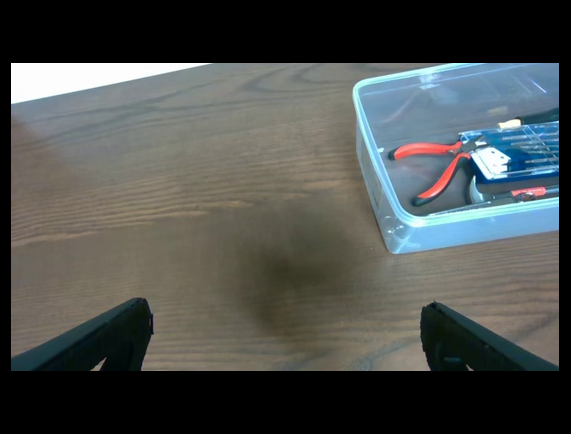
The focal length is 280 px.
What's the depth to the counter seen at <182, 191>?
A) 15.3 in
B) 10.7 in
A) 15.3 in

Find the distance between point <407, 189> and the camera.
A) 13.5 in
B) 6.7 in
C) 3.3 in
A) 13.5 in

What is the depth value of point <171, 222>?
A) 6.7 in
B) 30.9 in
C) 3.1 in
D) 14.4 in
D) 14.4 in

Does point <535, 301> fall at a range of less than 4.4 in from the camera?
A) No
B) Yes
A) No

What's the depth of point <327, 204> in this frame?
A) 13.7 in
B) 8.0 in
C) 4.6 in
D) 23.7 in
A) 13.7 in

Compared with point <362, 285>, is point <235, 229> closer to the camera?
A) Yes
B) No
B) No

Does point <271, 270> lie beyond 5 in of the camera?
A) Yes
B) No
A) Yes

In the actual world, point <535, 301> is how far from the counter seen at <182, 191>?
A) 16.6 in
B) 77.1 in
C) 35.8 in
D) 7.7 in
A) 16.6 in

